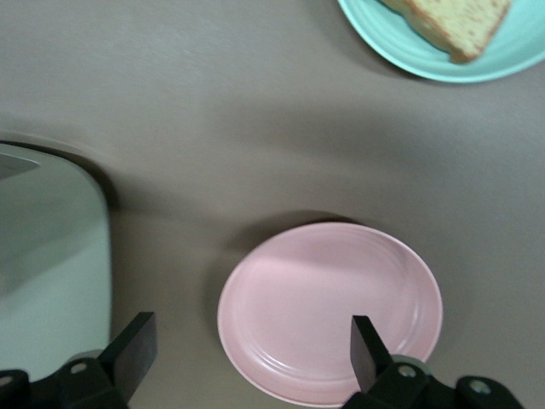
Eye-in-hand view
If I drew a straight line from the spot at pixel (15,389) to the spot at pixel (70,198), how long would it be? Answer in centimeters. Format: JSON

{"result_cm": 16.1}

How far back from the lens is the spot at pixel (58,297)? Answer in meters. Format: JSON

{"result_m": 0.211}

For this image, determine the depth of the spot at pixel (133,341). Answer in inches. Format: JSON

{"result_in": 5.0}

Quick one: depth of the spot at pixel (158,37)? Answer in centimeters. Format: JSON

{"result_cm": 24.0}

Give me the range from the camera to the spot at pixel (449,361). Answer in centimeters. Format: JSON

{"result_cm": 33.6}

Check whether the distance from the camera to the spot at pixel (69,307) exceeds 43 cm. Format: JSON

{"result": false}

